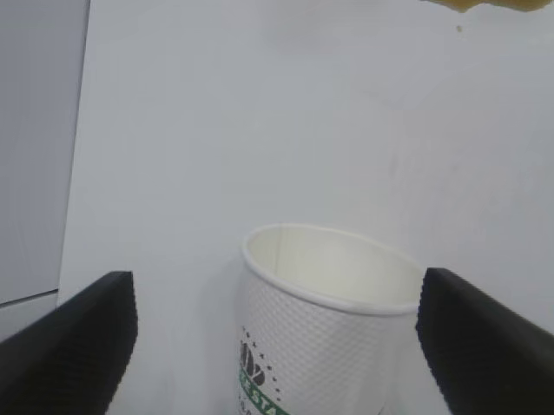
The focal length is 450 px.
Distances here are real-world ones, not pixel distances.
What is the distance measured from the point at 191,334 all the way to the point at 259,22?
0.770 ft

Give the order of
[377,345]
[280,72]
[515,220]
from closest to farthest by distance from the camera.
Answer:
[377,345]
[515,220]
[280,72]

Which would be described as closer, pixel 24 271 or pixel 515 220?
pixel 515 220

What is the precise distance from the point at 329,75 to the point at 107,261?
0.239 meters

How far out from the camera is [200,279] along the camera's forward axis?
339 mm

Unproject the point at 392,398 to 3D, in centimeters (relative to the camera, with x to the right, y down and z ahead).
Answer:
(6.9, 11.5, 27.4)

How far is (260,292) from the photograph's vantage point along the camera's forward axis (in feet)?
0.562

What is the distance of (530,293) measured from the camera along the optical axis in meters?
0.241

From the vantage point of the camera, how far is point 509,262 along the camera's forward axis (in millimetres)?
245

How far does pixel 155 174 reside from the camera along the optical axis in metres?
0.363

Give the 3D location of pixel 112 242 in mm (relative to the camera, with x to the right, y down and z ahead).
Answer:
(-138, 29, 380)

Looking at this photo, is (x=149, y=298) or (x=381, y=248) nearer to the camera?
(x=381, y=248)

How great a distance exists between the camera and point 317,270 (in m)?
0.294

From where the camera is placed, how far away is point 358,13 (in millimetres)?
285

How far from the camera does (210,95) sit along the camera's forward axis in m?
0.340

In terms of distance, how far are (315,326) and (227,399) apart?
0.197 meters

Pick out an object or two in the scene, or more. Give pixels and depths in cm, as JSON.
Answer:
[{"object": "cup", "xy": [330, 338], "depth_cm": 16.1}]

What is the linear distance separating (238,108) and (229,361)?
183 millimetres
